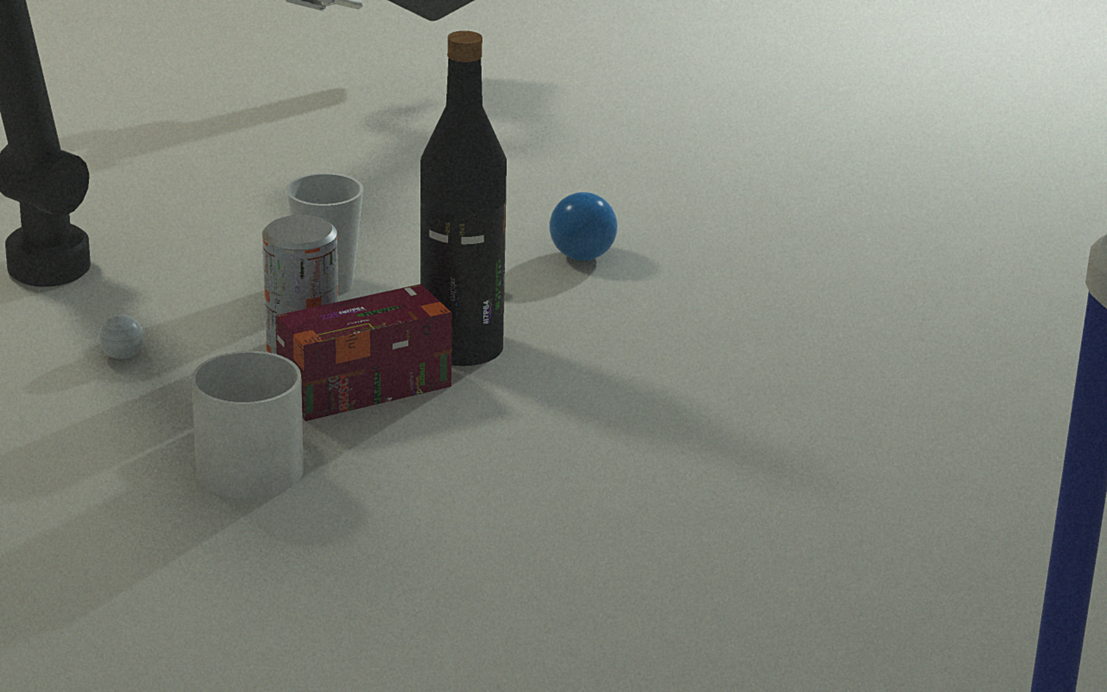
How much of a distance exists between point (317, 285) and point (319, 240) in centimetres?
4.2

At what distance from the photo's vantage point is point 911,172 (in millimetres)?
2636

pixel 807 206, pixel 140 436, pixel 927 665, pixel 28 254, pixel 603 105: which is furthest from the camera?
pixel 603 105

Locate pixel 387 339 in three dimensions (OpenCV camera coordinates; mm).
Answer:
(-144, -6, 2148)

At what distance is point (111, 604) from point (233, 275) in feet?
1.82

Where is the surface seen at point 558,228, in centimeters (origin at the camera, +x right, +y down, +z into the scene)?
(0.5, -11.3, 240.1)

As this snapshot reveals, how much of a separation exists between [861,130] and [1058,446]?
2.230ft

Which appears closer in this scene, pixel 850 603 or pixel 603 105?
pixel 850 603

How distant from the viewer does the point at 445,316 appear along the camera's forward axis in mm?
2168

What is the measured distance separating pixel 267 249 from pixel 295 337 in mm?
105

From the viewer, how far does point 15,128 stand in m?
2.28

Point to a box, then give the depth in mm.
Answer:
(367, 349), 2143 mm

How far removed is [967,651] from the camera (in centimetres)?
187.1

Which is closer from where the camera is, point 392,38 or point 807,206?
point 807,206

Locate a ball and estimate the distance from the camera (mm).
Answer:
(121,336), 2209 mm

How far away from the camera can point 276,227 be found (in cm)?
220.0

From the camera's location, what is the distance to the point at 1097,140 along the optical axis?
107.22 inches

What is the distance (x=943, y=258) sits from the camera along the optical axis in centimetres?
245.8

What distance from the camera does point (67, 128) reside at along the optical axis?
2679mm
